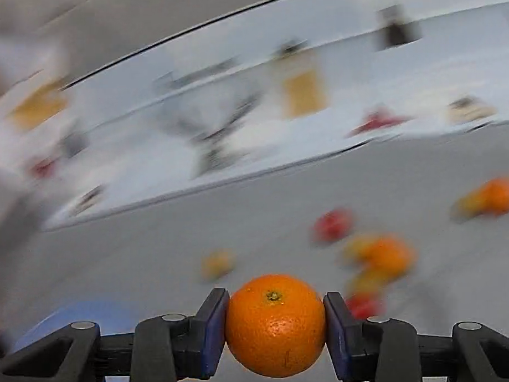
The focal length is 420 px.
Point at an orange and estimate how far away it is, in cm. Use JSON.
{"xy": [276, 332], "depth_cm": 11.8}
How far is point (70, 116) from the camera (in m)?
0.674
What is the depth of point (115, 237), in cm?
55.5
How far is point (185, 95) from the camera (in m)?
0.661
